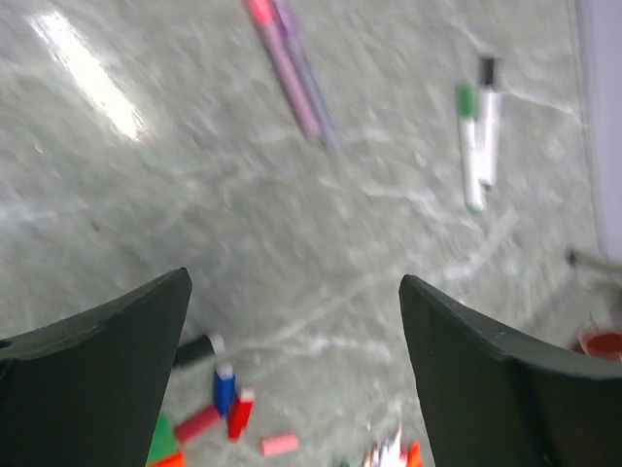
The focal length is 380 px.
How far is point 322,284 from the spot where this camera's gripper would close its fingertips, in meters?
0.156

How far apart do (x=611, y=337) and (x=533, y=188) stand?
0.739 feet

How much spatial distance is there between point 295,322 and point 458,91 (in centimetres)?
24.9

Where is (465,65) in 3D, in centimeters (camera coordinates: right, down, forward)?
(14.0, -15.3, 33.9)

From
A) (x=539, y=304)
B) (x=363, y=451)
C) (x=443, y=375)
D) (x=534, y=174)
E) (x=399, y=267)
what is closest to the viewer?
(x=443, y=375)

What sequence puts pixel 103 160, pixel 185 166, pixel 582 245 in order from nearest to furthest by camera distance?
1. pixel 103 160
2. pixel 185 166
3. pixel 582 245

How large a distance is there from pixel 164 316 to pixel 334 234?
0.625 feet

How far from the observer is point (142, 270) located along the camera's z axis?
228 millimetres

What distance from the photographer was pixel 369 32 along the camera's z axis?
27.9 centimetres

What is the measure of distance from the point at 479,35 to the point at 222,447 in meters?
0.410

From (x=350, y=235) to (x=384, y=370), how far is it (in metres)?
0.145

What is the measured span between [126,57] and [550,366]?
229mm

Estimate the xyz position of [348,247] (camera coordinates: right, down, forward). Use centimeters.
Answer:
(3.1, 0.9, 31.0)

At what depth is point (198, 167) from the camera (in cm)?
23.4

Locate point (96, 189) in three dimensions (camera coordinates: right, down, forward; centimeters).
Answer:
(-11.7, -2.6, 20.7)

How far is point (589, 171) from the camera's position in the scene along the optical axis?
50.7 centimetres

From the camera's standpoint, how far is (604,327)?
497 mm

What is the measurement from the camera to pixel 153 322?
115mm

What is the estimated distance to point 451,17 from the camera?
32.0 cm

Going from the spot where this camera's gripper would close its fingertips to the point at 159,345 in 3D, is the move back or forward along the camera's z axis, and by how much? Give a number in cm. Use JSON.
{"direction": "back", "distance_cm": 2.9}

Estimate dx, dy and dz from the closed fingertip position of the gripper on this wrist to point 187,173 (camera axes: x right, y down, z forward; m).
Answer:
(-0.069, -0.056, 0.082)

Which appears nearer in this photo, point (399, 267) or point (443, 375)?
point (443, 375)

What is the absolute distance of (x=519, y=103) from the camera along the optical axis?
394mm

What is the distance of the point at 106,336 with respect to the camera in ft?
0.293

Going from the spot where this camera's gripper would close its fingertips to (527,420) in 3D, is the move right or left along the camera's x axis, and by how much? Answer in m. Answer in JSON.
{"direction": "right", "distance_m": 0.042}

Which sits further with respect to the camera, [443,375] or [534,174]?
[534,174]

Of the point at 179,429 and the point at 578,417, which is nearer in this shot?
the point at 578,417
